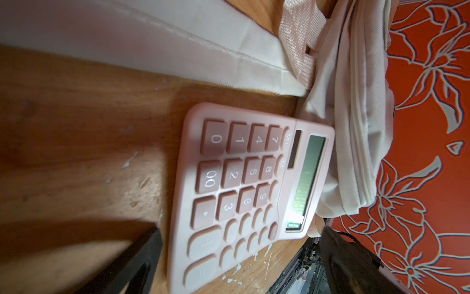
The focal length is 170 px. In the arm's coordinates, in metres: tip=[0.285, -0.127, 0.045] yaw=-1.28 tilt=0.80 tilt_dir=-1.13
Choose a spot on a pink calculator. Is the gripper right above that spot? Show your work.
Pink calculator: at (244, 188)
Spot straight below the gripper: (218, 220)
Offset right in the image ≈ 0.021 m
Offset up in the image ≈ 0.014 m
Image right, in the arm's axes = (cos(yaw), sin(yaw)) = (cos(-1.28), sin(-1.28)) = (0.287, -0.958)
Image up, in the arm's axes = (-sin(yaw), cos(yaw)) = (0.958, 0.287)
Move = offset right × image right + offset up × image up = 0.021 × (0.287, -0.958) + 0.014 × (0.958, 0.287) = (0.019, -0.016) m
Goal = tip + move = (0.285, -0.127) + (0.019, -0.016) = (0.304, -0.143) m
Length of the move = √(0.019² + (-0.016)²) = 0.025 m
Lined up (within 0.02 m)? 0.025 ≥ 0.02, so no
